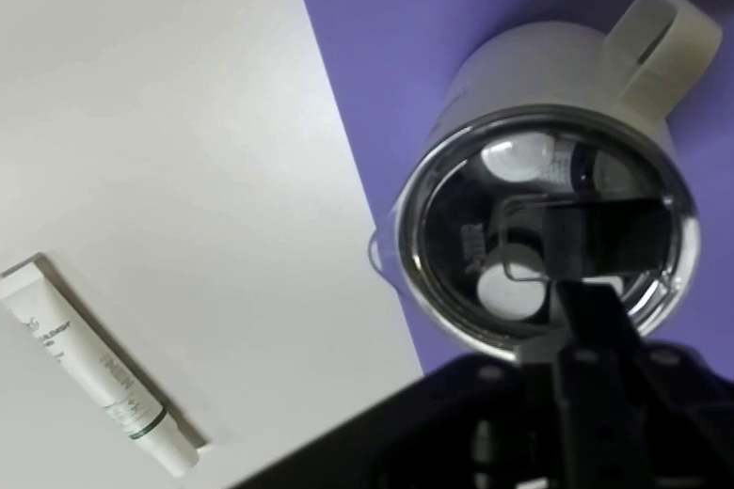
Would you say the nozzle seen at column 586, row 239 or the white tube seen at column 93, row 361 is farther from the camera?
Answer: The white tube is the farther one.
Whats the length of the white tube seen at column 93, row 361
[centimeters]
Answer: Estimated 14.2 centimeters.
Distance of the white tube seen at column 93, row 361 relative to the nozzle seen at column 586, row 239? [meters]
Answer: I get 0.290 meters.
